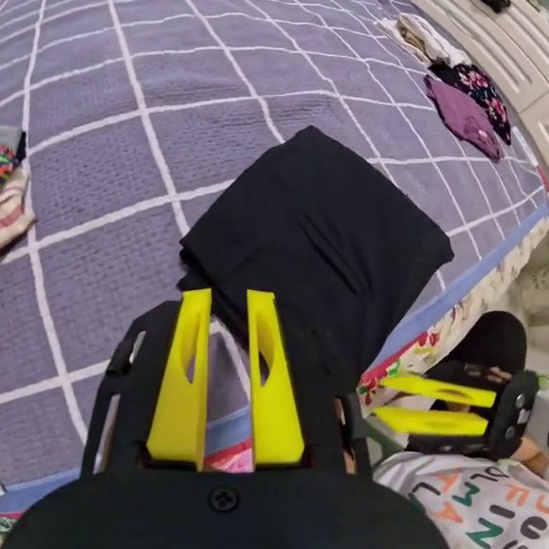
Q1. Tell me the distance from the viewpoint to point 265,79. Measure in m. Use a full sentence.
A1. Point 265,79 has a depth from the camera of 0.471 m.

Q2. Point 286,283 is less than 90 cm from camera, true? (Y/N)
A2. Y

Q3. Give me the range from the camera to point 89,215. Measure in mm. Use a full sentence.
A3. In this image, the depth of point 89,215 is roughly 298 mm.

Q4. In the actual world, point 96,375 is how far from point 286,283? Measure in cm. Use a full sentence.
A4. The distance separating point 96,375 and point 286,283 is roughly 27.0 cm.

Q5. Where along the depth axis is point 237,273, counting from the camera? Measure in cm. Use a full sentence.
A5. Point 237,273 lies at roughly 32.9 cm from the camera.

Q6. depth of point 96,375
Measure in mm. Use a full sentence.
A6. Along the camera's viewing axis, point 96,375 is 256 mm out.

